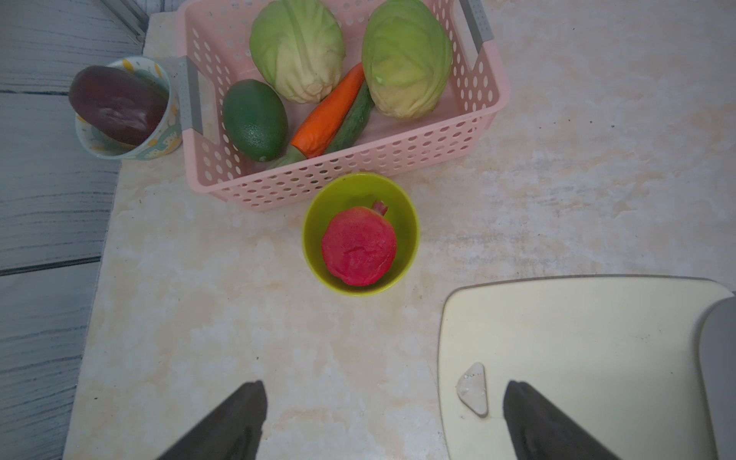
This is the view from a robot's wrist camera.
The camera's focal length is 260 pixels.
Question: Can you tell how far the surface at column 660, row 67 is from the camera, in cm? Just the number.
Answer: 29.0

Question: I need to know if the surface at column 586, row 421 is closer than 14 cm to the camera. Yes or no?
Answer: No.

Question: How far is the surface at column 314, row 219 from where the picture was taken, in cm? Just the number.
Answer: 25.1

